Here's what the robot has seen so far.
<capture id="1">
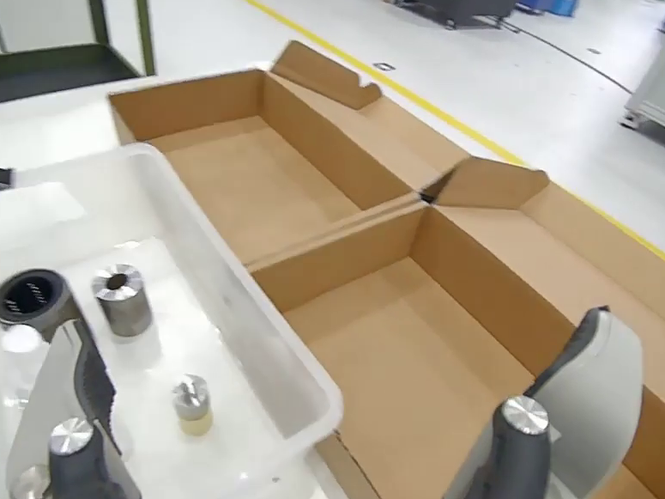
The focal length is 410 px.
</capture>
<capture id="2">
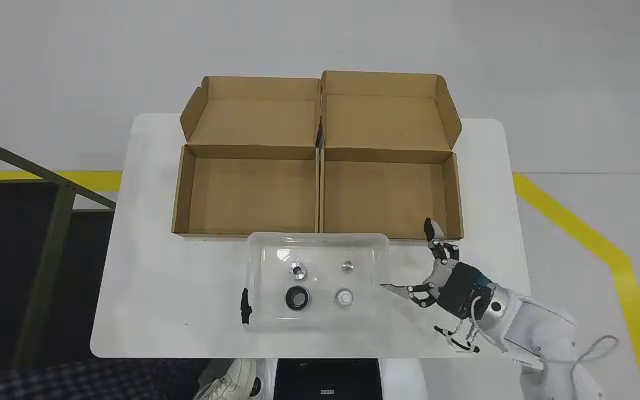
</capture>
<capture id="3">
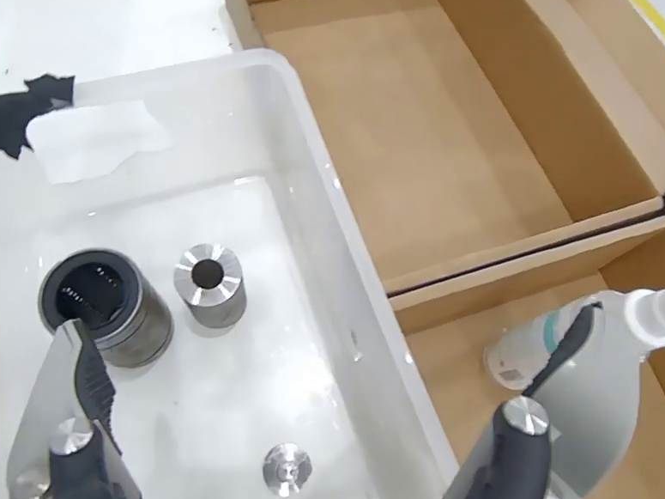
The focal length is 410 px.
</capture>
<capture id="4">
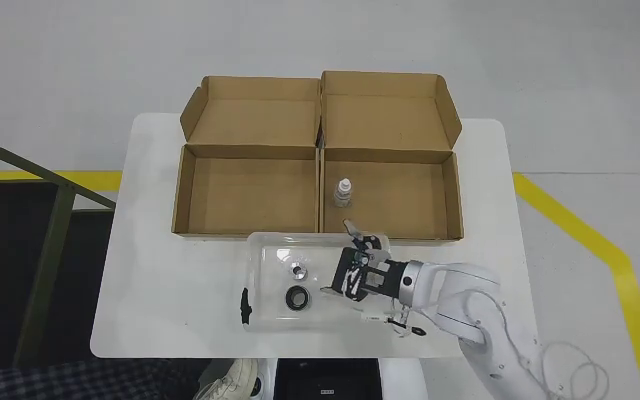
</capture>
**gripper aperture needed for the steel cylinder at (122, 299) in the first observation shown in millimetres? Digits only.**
33

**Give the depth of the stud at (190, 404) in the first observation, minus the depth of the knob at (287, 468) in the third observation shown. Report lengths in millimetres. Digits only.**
72

